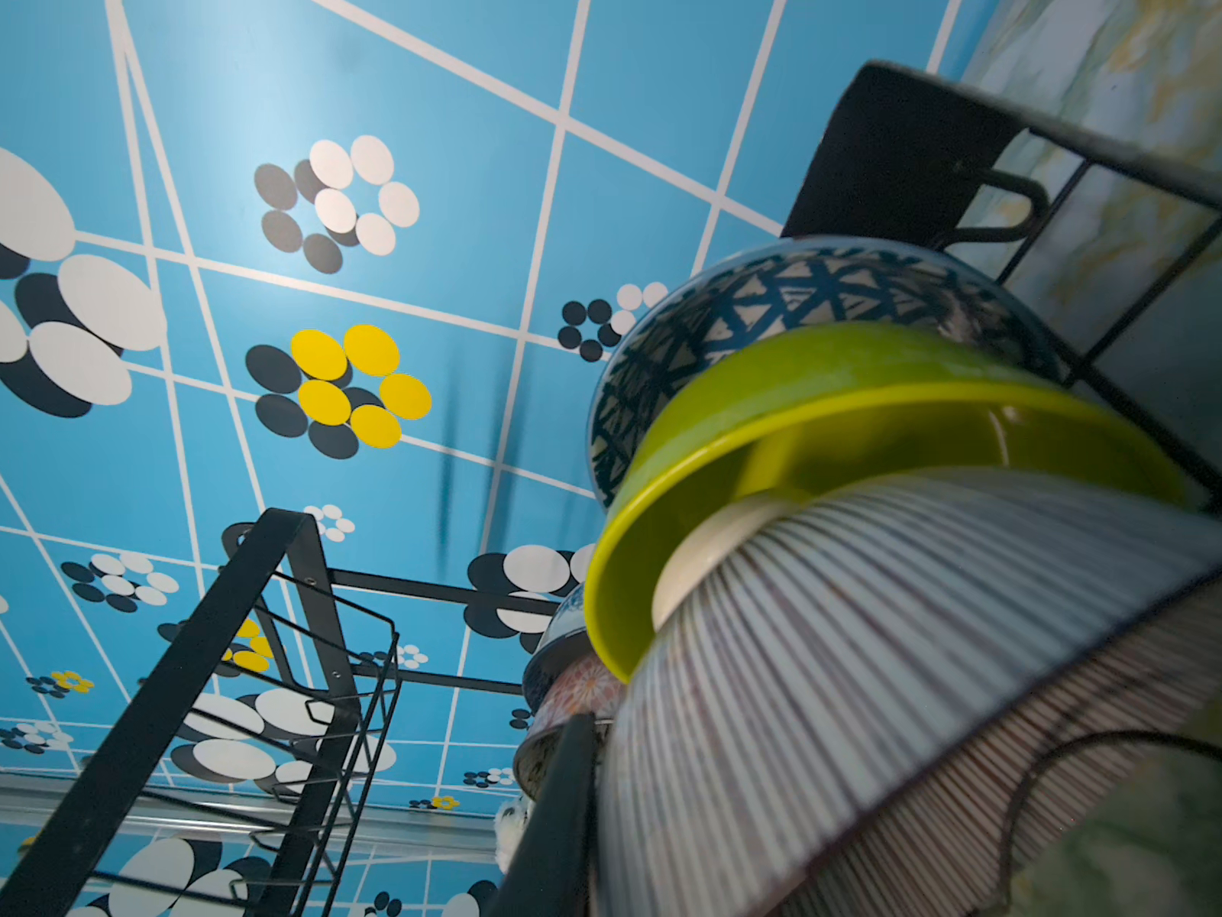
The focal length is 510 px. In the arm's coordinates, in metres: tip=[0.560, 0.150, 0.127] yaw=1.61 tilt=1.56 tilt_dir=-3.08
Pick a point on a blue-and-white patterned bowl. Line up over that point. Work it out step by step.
Blue-and-white patterned bowl: at (792, 295)
Spot straight below the gripper: (1114, 824)
Gap right in the image ≈ 0.072 m (as if seen from straight overhead; perspective puts the point's pixel left of the landing spot)
Gap up in the image ≈ 0.055 m
Image right, in the arm's axes = (cos(yaw), sin(yaw)) = (cos(1.61), sin(1.61)) = (-0.039, 0.999)
Image up, in the arm's axes = (-sin(yaw), cos(yaw)) = (-0.999, -0.039)
Move = gap right * image right + gap up * image up = 0.072 * (-0.039, 0.999) + 0.055 * (-0.999, -0.039) = (-0.058, 0.070) m
New position = tip + move = (0.560, 0.150) + (-0.058, 0.070) = (0.502, 0.220) m
Distance to move = sqrt((-0.058)^2 + 0.070^2) = 0.091 m
Lined up to begin with (within 0.02 m)? 0.091 >= 0.02, so no
